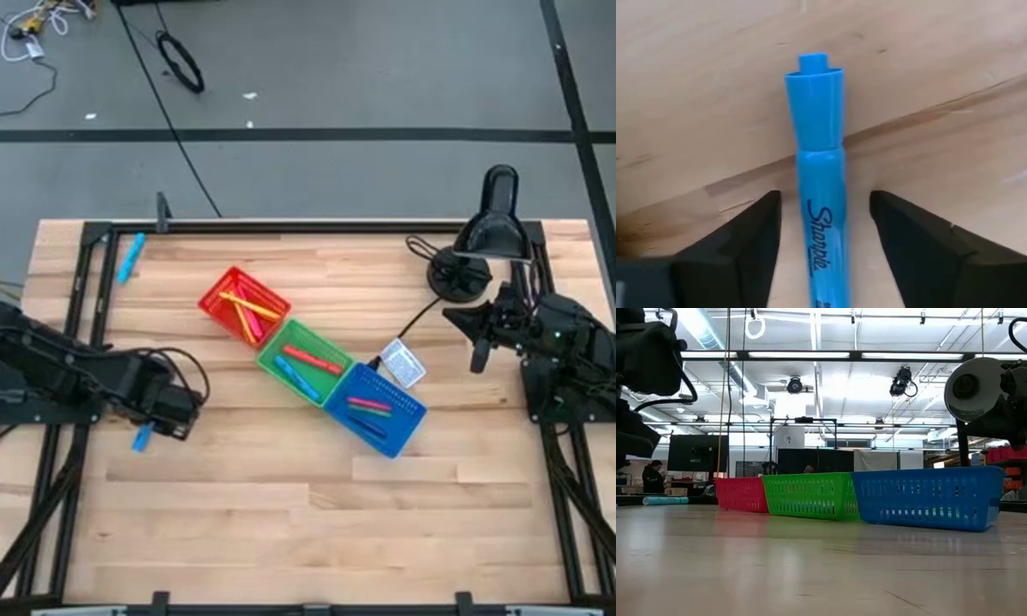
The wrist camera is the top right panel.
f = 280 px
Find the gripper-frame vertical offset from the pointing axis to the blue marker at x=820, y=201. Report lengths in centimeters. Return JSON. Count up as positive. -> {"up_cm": 1.0}
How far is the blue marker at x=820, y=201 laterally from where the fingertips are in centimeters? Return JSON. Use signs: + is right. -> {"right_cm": -0.6}
